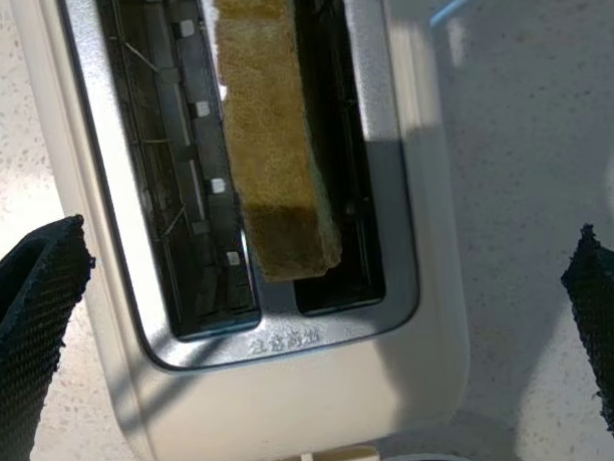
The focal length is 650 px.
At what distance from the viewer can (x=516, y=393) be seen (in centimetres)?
38.8

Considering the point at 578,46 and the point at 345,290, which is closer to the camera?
the point at 345,290

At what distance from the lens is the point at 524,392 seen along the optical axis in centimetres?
38.8

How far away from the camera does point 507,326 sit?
38.1 centimetres

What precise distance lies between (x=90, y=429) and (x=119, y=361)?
0.21 meters

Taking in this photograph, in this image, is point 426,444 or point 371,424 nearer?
point 371,424

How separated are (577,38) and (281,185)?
0.29 metres

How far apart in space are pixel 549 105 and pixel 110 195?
261mm

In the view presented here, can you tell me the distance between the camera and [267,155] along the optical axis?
123 mm

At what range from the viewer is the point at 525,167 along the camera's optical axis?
36.5 cm

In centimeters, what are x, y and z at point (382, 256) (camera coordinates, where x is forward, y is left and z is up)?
(19.4, -2.1, -0.8)

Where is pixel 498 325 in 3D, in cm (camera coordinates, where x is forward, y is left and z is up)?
(38.0, -10.9, -5.6)

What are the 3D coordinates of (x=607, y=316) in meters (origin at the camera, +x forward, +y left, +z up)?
(0.109, -0.049, -0.014)

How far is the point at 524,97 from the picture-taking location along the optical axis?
35.9 centimetres

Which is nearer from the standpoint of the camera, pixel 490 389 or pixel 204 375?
pixel 204 375

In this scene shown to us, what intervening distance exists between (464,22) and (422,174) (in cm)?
18.6

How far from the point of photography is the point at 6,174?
336 mm

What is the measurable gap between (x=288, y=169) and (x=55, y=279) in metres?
0.05

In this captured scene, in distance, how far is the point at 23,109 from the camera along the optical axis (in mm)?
332

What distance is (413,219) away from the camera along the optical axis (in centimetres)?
19.4

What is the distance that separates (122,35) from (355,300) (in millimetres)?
105
